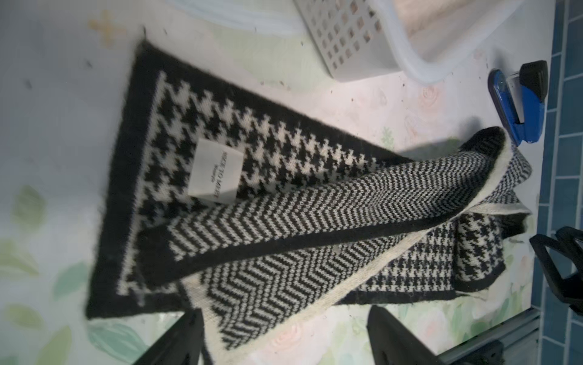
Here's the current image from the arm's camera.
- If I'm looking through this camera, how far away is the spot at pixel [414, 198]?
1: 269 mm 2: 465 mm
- 1
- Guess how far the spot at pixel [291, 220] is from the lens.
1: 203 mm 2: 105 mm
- 1
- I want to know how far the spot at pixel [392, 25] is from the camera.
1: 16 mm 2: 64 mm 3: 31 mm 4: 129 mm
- 4
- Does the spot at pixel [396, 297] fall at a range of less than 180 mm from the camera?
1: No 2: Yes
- 1
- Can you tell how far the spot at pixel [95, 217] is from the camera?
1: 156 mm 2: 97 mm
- 1
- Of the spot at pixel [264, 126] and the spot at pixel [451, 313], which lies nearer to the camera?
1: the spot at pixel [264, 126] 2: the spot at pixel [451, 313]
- 1
